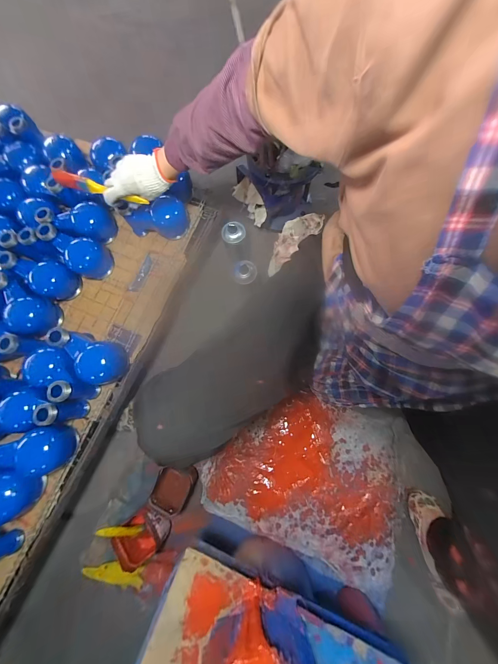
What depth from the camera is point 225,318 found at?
2.560ft

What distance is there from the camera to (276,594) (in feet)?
1.405

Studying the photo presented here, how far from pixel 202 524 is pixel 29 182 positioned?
97.1 centimetres

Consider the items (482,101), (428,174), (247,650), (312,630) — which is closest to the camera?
(482,101)

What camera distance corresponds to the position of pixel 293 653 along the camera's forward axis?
1.207 ft

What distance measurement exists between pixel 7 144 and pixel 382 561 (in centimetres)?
138.3

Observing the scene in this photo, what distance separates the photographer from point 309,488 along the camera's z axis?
0.667 m

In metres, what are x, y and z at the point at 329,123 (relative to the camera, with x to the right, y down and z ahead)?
(0.061, -0.160, 0.183)

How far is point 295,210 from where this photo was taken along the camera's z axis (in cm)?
78.7

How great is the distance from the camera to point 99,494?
695 millimetres

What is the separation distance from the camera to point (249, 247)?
79.4cm

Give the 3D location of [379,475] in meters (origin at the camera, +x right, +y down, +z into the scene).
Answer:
(0.311, 0.330, 0.662)

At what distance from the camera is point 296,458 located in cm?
67.6

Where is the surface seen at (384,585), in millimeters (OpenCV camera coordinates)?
(293, 538, 627)

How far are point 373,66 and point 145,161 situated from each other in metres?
0.478

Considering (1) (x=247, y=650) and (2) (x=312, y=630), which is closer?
(1) (x=247, y=650)

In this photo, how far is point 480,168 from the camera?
12.8 cm

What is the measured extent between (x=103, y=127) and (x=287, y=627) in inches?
75.26

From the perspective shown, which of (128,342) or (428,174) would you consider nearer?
(428,174)

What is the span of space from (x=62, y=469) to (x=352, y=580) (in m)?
0.679

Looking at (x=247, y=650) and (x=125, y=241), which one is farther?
(x=125, y=241)

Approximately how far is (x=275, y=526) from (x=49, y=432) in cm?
53.5

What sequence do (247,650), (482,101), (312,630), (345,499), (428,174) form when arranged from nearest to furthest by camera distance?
(482,101)
(428,174)
(247,650)
(312,630)
(345,499)
